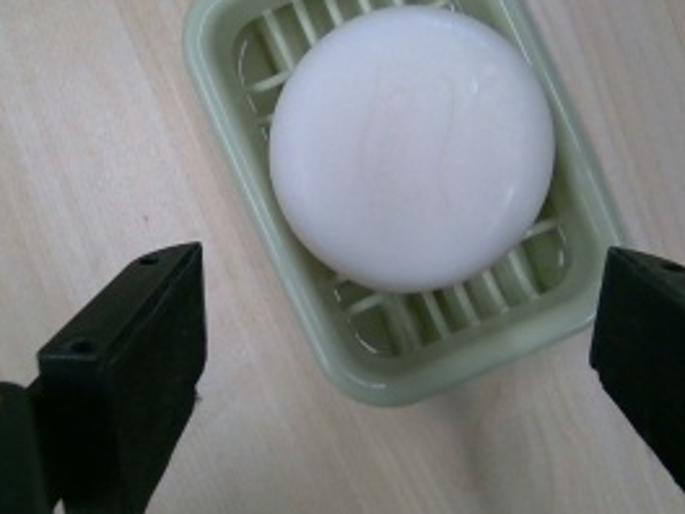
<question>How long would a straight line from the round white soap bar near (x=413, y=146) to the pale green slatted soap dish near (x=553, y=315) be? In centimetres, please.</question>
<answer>6 centimetres</answer>
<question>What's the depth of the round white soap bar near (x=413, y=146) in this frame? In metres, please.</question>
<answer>0.12 metres</answer>
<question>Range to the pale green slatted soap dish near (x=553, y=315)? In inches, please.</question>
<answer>6 inches</answer>
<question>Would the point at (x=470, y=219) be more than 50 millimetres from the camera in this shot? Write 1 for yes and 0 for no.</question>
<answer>1</answer>
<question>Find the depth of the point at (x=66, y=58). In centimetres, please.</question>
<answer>18 centimetres</answer>
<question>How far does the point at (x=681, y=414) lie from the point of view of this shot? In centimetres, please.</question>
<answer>8 centimetres</answer>
